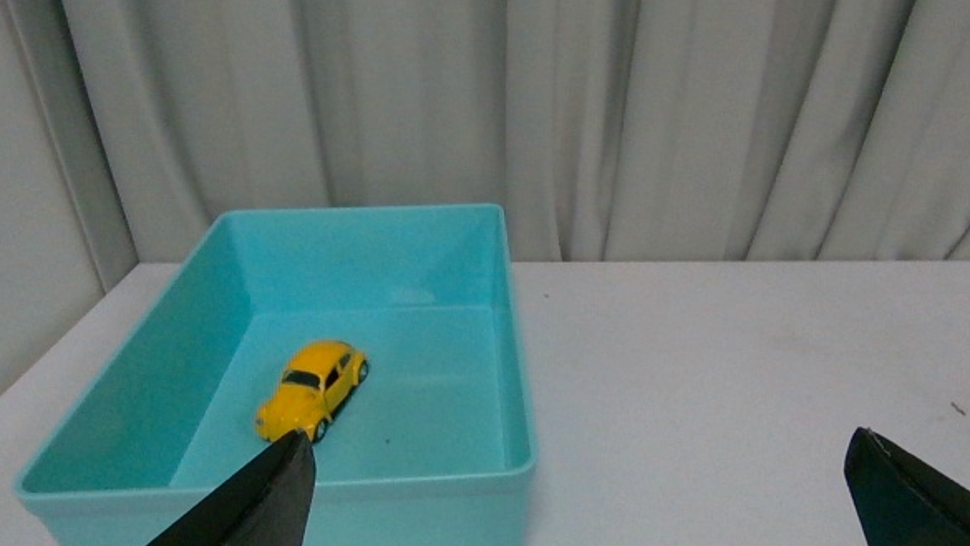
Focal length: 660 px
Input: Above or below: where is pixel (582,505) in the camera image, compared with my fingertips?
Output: below
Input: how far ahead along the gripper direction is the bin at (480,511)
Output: ~14.0 centimetres
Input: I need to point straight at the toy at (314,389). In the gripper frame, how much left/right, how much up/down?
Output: left by 14.2 centimetres and down by 21.1 centimetres
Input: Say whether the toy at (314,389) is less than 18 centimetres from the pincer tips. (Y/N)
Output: N
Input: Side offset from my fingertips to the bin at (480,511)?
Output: left by 2.3 centimetres
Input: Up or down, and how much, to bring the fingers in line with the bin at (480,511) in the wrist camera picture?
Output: down by 17.2 centimetres
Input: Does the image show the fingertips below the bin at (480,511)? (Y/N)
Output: N
